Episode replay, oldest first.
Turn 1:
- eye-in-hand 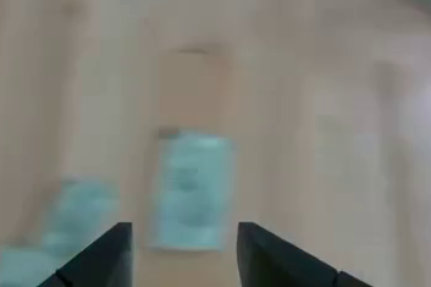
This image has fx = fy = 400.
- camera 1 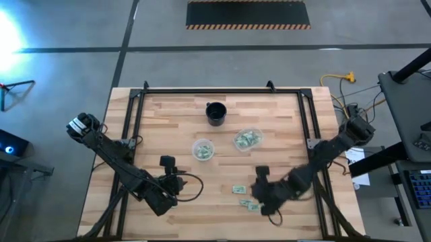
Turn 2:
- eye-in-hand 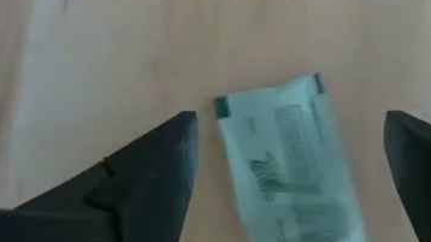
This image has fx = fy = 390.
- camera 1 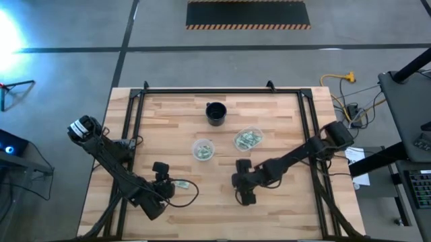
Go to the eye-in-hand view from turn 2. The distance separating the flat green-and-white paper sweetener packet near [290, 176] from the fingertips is 2 centimeters.
